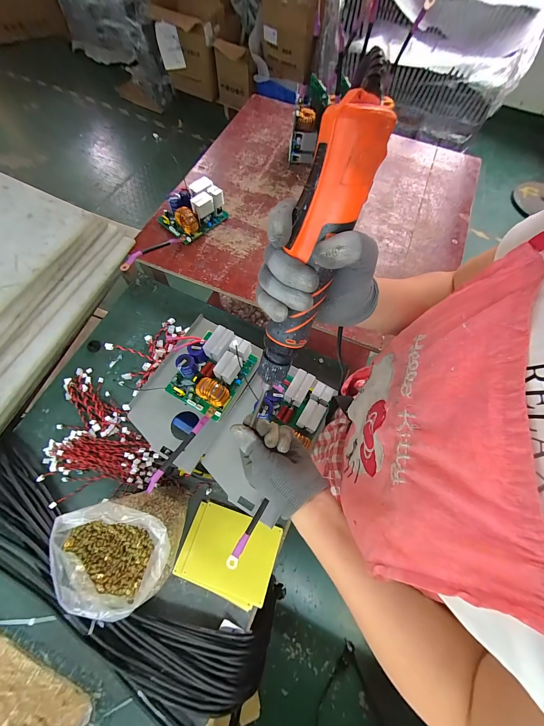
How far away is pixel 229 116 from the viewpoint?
2163 mm

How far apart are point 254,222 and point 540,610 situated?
81.5cm

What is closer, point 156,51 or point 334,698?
point 334,698

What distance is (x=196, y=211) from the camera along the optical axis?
691mm

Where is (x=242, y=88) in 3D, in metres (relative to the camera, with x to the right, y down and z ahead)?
(-0.195, -1.832, 1.870)

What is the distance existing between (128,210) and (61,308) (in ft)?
5.13

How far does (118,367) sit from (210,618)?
20.72 inches

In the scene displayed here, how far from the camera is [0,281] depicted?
54.6cm

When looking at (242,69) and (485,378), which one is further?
(242,69)

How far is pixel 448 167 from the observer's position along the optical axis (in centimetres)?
90.1

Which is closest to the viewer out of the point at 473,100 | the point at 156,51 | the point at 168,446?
the point at 168,446

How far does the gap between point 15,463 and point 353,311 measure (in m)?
0.70

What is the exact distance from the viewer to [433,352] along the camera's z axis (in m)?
0.24

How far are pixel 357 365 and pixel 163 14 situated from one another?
2397 millimetres

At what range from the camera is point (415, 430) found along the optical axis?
226mm

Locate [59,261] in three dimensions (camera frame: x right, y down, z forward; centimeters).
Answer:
(-44.3, -21.2, 58.3)

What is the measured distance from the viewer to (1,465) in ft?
1.80

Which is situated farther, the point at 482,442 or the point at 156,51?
the point at 156,51

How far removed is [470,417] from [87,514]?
1.676 ft

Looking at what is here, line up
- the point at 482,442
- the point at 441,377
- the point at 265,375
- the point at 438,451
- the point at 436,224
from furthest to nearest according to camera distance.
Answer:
the point at 436,224 → the point at 265,375 → the point at 441,377 → the point at 438,451 → the point at 482,442

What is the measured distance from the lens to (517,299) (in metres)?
0.20

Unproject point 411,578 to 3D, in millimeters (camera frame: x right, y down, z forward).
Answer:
(94, 146, 190)

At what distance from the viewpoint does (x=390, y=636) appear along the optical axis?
257 mm
